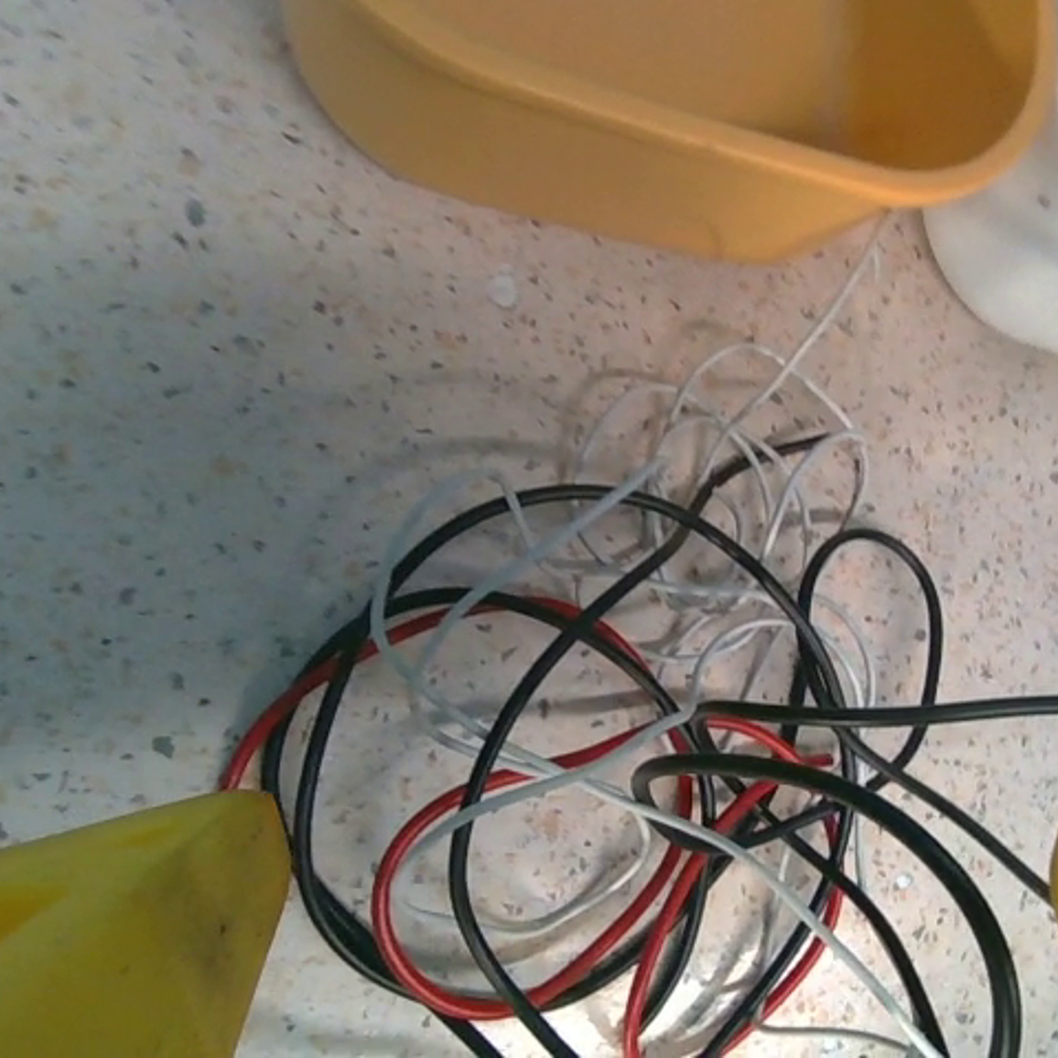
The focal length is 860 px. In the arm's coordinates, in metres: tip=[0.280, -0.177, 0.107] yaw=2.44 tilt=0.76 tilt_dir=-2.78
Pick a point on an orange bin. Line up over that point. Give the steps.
Orange bin: at (739, 131)
Going straight down, the gripper lands at: (501, 773)
Gap right in the image ≈ 0.025 m
Gap up in the image ≈ 0.109 m
Image right, in the arm's axes = (cos(yaw), sin(yaw)) = (cos(2.44), sin(2.44)) = (-0.764, 0.645)
Image up, in the arm's axes = (-sin(yaw), cos(yaw)) = (-0.645, -0.764)
Move = gap right * image right + gap up * image up = 0.025 * (-0.764, 0.645) + 0.109 * (-0.645, -0.764) = (-0.089, -0.067) m
New position = tip + move = (0.280, -0.177) + (-0.089, -0.067) = (0.191, -0.244) m
Length of the move = sqrt((-0.089)^2 + (-0.067)^2) = 0.111 m
Already lined up (within 0.02 m)? 0.111 >= 0.02, so no
